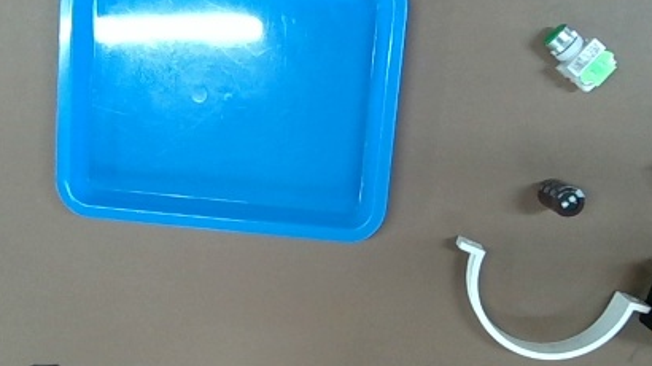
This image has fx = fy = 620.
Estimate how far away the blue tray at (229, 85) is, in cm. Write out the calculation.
True size: about 33.1 cm
Edges: (60, 82), (396, 106)
Size in pixels = sqrt((396 - 60)^2 + (106 - 82)^2) = 337 px
Distance from the camera = focal length * true size / size in pixels = 620 * 33.1 / 337 = 60.9 cm
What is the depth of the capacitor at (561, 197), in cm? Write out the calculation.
True size: about 4.4 cm
Edges: (540, 186), (582, 208)
Size in pixels = sqrt((582 - 540)^2 + (208 - 186)^2) = 47 px
Distance from the camera = focal length * true size / size in pixels = 620 * 4.4 / 47 = 58.0 cm
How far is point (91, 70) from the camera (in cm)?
63.0
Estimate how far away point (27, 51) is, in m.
0.633
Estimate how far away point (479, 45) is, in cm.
60.1
